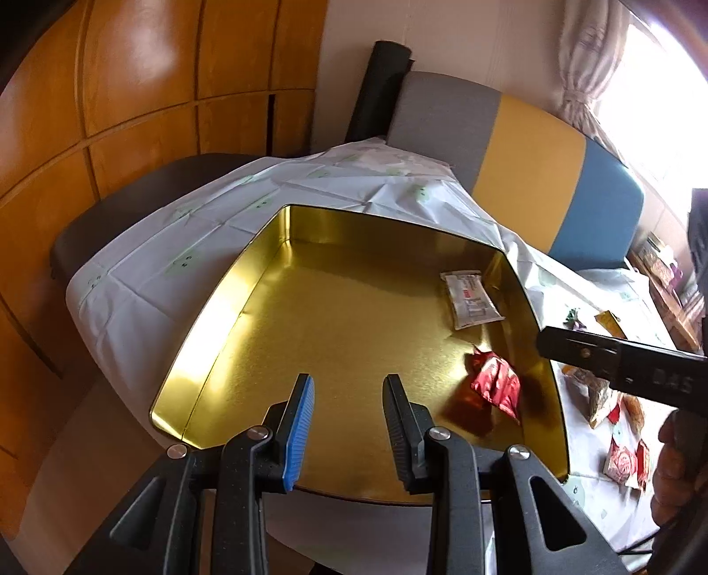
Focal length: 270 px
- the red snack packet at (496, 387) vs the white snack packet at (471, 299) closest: the red snack packet
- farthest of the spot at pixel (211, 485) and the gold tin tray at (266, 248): the gold tin tray at (266, 248)
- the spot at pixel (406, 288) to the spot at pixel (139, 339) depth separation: 3.3 in
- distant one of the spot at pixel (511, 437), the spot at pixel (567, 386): the spot at pixel (567, 386)
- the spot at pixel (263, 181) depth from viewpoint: 18.4 in
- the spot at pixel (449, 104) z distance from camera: 29.7 in
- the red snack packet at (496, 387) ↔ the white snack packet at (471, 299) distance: 4.4 in
